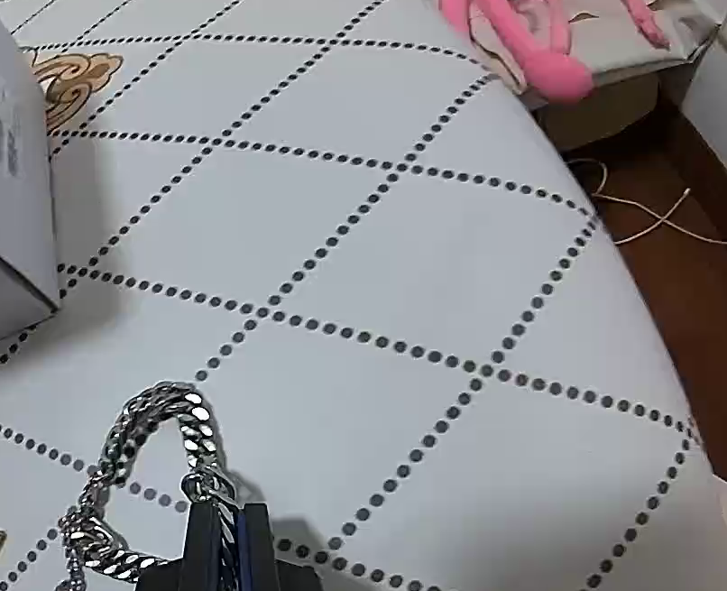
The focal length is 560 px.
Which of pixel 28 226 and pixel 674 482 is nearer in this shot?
pixel 674 482

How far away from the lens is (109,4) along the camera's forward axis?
234 mm

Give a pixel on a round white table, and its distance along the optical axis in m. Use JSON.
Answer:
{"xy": [367, 271], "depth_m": 0.157}

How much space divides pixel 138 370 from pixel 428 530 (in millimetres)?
91

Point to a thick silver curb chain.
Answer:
(197, 422)

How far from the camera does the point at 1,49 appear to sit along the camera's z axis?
16.3 centimetres

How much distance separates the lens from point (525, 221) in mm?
161

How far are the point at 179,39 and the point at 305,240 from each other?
0.399 feet

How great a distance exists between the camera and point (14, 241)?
137 millimetres

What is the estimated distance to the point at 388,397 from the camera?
0.141 m

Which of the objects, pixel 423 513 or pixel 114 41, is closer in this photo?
pixel 423 513

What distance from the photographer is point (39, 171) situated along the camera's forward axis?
173 mm

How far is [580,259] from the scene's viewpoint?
15.5 cm

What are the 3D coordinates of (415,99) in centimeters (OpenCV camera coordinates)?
(2.0, -6.7, 18.5)

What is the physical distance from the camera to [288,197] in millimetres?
170

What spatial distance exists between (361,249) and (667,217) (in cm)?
67.3

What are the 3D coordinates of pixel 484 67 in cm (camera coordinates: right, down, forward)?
(4.9, -8.5, 19.3)

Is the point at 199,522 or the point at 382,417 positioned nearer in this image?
the point at 199,522

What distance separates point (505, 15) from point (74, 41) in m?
0.466
